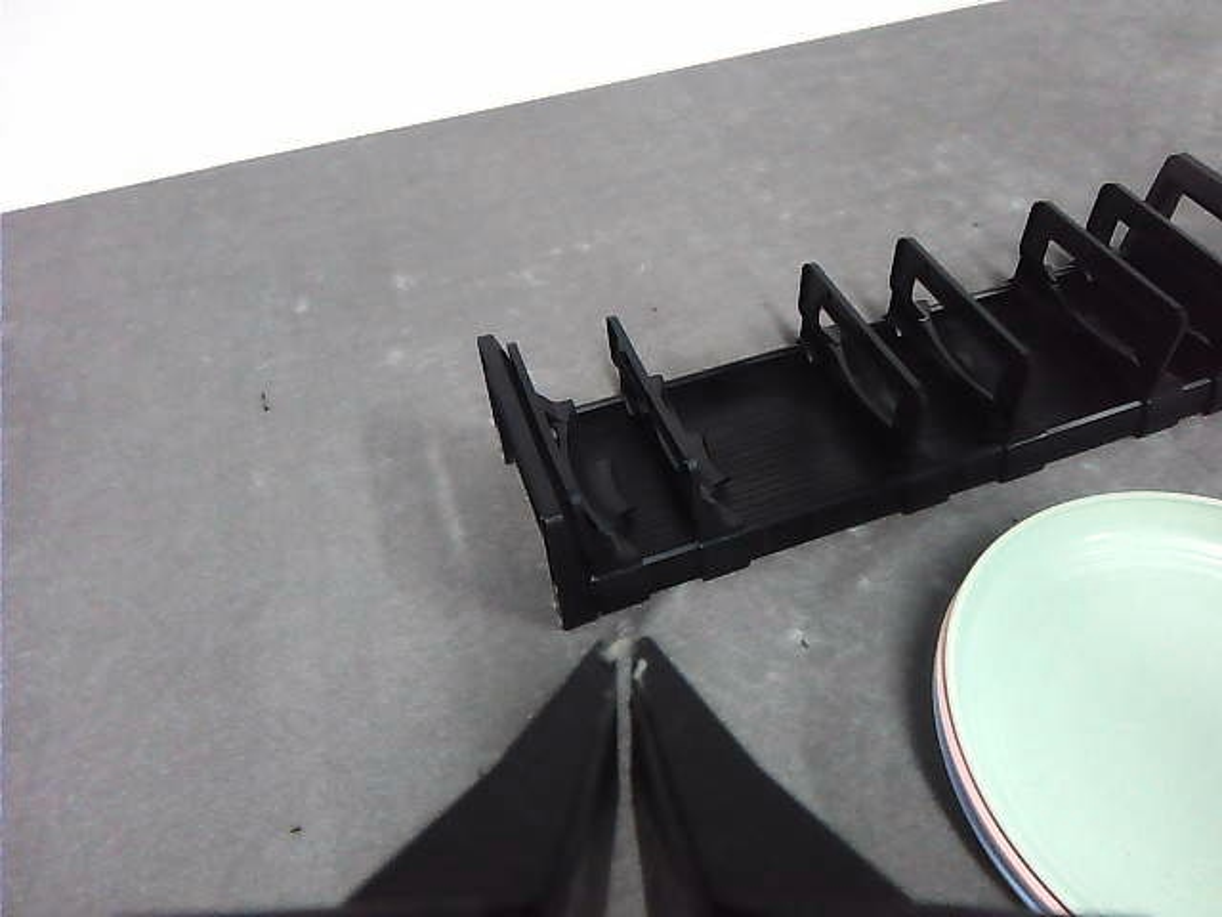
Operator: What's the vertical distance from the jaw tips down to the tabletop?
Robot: ~22.8 centimetres
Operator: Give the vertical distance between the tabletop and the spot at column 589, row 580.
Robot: ~2.8 centimetres
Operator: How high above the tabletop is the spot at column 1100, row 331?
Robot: ~2.9 centimetres
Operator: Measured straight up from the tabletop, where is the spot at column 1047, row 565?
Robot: ~1.8 centimetres
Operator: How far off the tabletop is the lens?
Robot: ~34.0 centimetres
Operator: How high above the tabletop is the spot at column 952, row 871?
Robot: ~0.0 centimetres
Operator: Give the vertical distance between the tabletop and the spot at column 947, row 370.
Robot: ~2.2 centimetres
